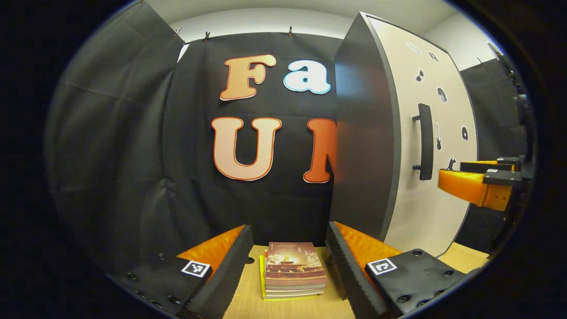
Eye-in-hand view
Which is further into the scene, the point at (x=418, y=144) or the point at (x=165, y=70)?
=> the point at (x=165, y=70)
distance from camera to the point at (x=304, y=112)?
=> approximately 722 mm
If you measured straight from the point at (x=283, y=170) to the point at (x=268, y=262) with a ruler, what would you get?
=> approximately 435 mm
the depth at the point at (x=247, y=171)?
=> approximately 722 mm
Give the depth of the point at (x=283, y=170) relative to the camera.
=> approximately 721 mm
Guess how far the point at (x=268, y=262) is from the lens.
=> approximately 415 mm
